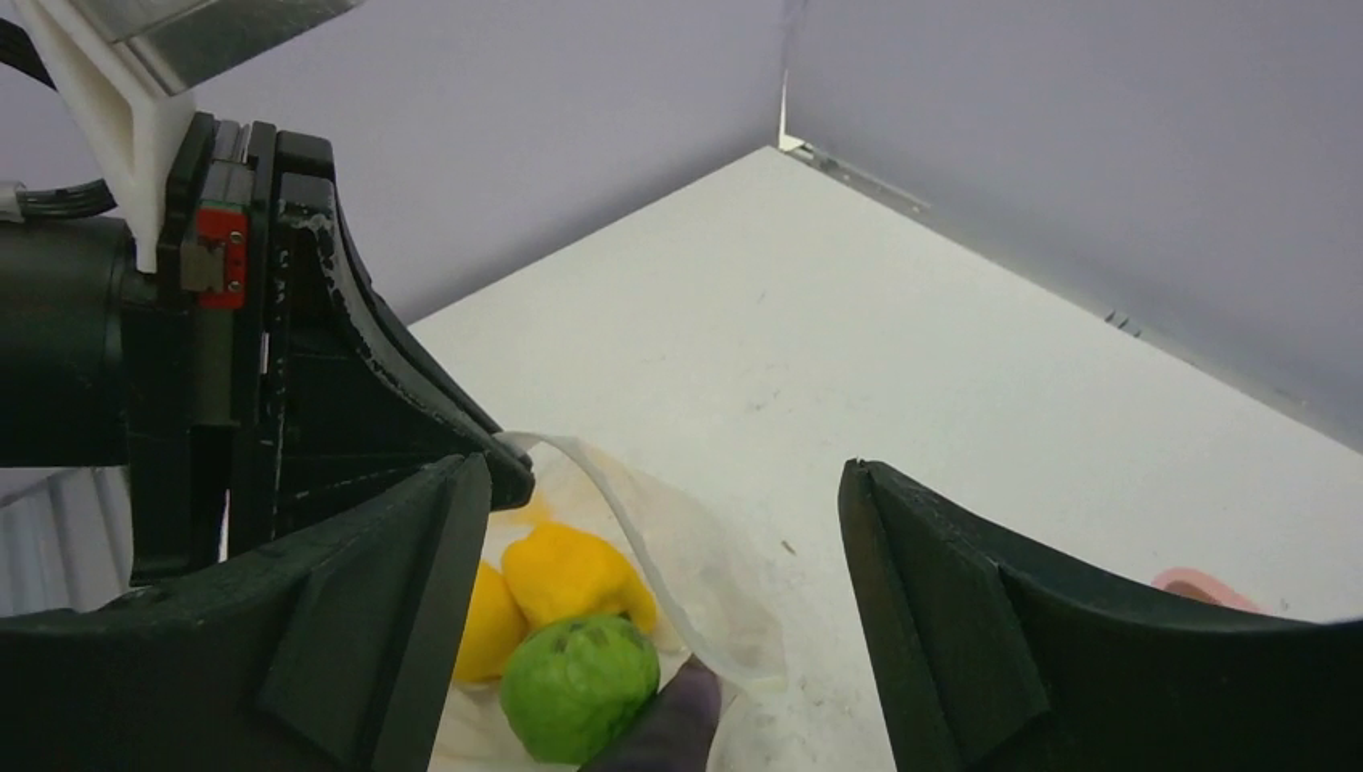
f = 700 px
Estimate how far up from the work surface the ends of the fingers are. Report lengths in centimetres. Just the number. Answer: 29.7
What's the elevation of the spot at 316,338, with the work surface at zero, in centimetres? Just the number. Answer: 31.6
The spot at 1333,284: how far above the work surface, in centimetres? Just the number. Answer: 8.5
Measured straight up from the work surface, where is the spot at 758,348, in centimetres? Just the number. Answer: 0.0
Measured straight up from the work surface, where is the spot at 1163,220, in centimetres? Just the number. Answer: 7.9
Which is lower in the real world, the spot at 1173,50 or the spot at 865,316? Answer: spot at 865,316
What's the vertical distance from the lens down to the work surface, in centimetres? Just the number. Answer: 41.9
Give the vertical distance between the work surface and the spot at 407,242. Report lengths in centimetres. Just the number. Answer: 6.2
